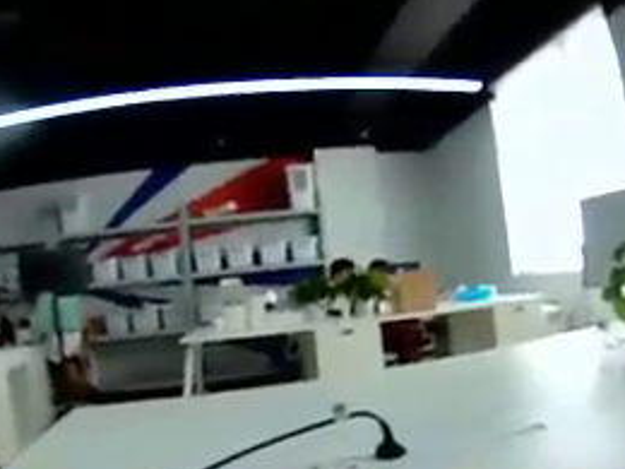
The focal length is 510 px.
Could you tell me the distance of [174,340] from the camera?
485.0 centimetres

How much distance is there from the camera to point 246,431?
72.5 cm

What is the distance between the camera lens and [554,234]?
3.577 m

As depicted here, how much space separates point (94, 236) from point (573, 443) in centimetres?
509.6

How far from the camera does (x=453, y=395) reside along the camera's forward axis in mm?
794

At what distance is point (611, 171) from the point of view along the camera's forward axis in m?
2.899

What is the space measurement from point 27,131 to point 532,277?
15.939 feet

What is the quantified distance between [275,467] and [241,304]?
2637mm

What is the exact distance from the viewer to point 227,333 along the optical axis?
2947 mm

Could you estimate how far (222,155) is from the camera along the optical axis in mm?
5400

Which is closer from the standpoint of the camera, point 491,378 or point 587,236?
point 491,378

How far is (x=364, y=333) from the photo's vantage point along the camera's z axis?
2903 millimetres

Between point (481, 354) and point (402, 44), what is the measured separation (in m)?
3.076

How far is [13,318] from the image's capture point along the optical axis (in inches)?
151.90

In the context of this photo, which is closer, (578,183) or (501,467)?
(501,467)

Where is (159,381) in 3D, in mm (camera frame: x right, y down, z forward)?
(-1546, 1414, 4709)

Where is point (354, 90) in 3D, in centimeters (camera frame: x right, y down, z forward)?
(38.5, -141.2, 477.6)

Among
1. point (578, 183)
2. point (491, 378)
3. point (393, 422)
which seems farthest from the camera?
point (578, 183)

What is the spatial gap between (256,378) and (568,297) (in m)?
3.037

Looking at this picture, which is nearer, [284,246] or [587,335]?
[587,335]

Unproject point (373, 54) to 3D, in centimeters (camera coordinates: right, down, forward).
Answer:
(45.2, -143.0, 378.7)

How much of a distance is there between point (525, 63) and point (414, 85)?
94.5cm

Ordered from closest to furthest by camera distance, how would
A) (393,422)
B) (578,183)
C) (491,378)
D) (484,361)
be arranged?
(393,422) < (491,378) < (484,361) < (578,183)
